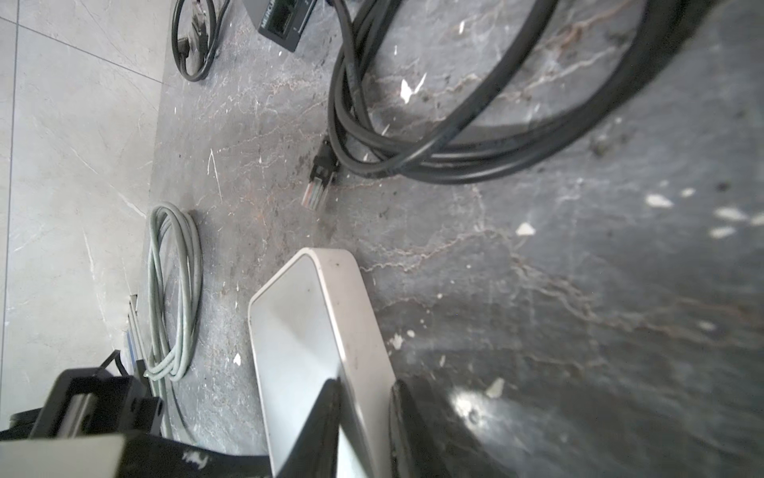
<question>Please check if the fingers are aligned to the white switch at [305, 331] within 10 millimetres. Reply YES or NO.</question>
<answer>NO</answer>
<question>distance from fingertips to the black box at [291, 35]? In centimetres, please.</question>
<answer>Close to 18.6 centimetres.</answer>
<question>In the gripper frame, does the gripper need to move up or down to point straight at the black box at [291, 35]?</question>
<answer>Move up.</answer>
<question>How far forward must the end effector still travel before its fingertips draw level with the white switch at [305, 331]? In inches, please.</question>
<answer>Roughly 0.7 inches ahead of the tips.</answer>
